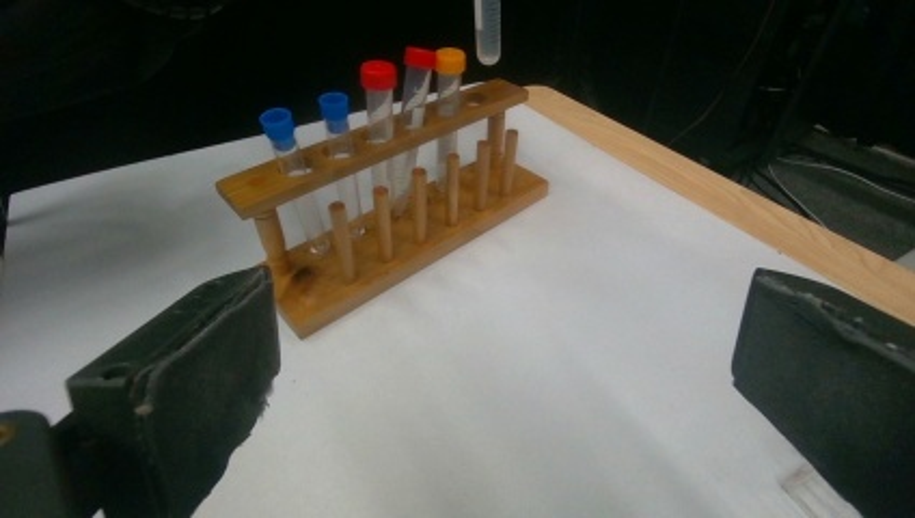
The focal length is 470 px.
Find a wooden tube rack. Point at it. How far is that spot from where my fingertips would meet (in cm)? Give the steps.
Where the fingertips would meet: at (493, 285), depth ≈ 11.2 cm
Wooden tube rack: at (324, 285), depth ≈ 30.5 cm
Ahead = object depth − fingertip depth = 30.5 − 11.2 = 19.3 cm
Right of the fingertips ≈ -9.4 cm
Down from the fingertips ≈ 1.2 cm
Total distance = √(ahead² + right² + down²) = √(19.3² + (-9.4)² + 1.2²) = 21.5 cm
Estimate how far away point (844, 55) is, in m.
1.37
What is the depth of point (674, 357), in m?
0.28
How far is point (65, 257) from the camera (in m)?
0.35
